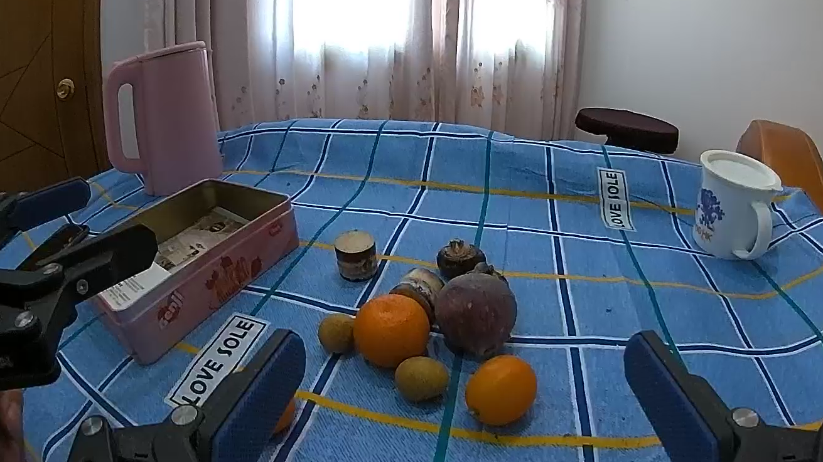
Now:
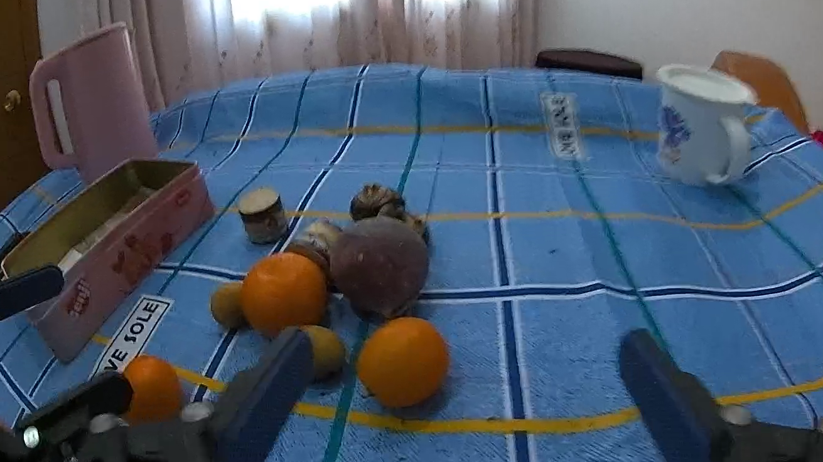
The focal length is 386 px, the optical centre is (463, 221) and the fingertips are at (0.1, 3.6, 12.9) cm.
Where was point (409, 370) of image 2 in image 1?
[509, 397]
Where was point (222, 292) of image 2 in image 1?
[332, 322]
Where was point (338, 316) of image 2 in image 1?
[433, 351]
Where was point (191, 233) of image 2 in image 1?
[278, 261]
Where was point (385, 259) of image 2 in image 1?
[489, 309]
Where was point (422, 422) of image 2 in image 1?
[511, 437]
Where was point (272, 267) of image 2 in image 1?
[386, 306]
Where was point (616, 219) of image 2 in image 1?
[658, 285]
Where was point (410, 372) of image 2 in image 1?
[510, 398]
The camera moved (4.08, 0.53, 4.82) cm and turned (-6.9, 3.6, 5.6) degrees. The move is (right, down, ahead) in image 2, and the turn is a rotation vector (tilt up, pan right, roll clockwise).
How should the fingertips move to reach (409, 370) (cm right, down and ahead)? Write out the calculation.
Match in image 1: (509, 397)
Lens distortion: too large to triangulate
Depth ≈ 14.0 cm
Right of the camera ≈ -2.1 cm
Down from the camera ≈ 5.8 cm
From the fingertips = (right, down, depth) - fingertips = (-2.1, 5.8, 14.0) - (0.1, 3.6, 12.9) = (-2.2, 2.2, 1.1) cm
Between the fingers? no
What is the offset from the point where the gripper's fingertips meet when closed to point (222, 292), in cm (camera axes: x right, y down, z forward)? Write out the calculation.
Match in image 1: (332, 322)
Lens distortion: too large to triangulate
Depth ≈ 18.0 cm
Right of the camera ≈ -13.3 cm
Down from the camera ≈ 3.9 cm
From the fingertips = (right, down, depth) - fingertips = (-13.3, 3.9, 18.0) - (0.1, 3.6, 12.9) = (-13.4, 0.3, 5.1) cm
Between the fingers? no
